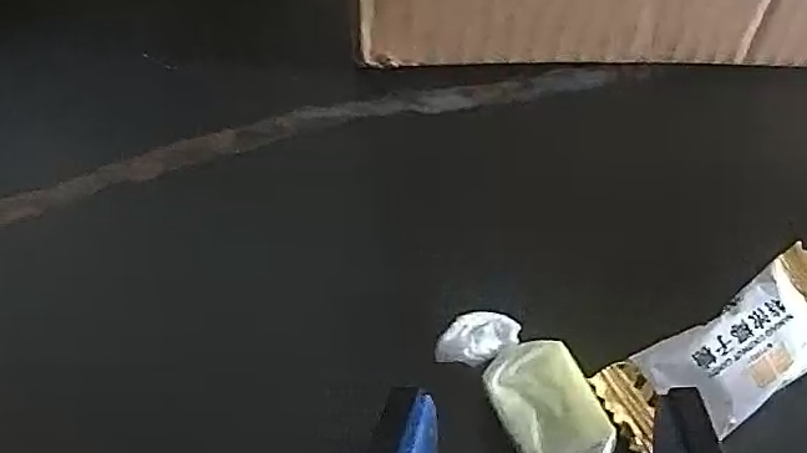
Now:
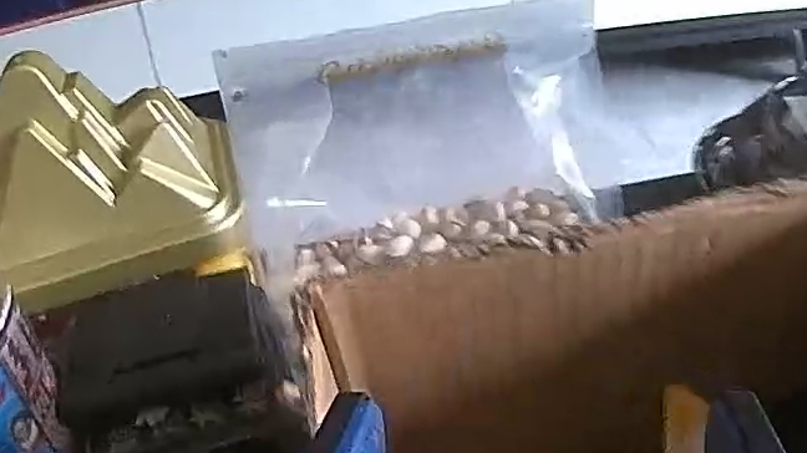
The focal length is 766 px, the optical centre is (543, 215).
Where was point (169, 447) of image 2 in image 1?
out of view
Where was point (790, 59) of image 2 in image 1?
out of view
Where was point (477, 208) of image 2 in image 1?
out of view
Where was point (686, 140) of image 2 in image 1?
out of view
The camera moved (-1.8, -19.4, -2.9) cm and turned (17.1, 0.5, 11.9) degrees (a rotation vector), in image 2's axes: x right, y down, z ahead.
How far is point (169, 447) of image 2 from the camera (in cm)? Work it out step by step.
Match in image 1: out of view, so can't triangulate
Depth by eye: about 29.1 cm
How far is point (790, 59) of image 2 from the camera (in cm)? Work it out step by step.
Match in image 1: out of view, so can't triangulate
Depth by eye: about 167.1 cm
